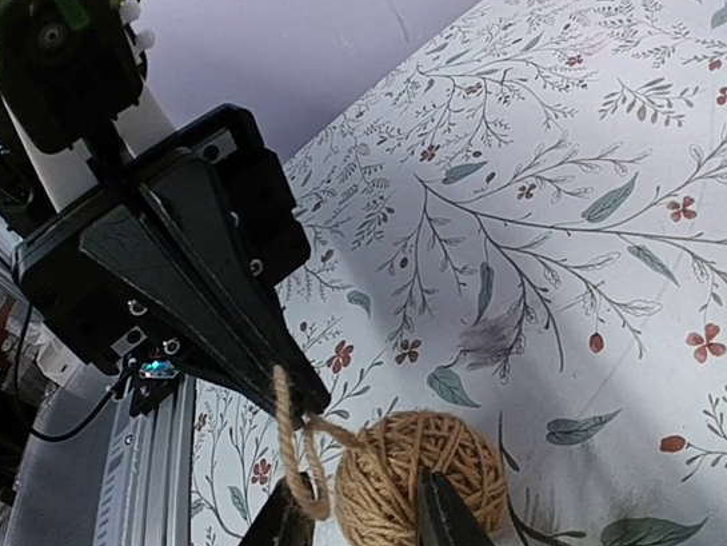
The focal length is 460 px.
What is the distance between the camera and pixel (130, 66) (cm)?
roughly 9.7 cm
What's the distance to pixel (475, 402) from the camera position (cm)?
roughly 17.2 cm
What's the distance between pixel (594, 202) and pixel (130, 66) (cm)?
roughly 19.2 cm
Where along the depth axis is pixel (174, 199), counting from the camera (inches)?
roughly 4.7 in
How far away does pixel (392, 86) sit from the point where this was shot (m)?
roughly 0.464 m
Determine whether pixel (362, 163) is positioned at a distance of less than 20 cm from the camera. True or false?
false
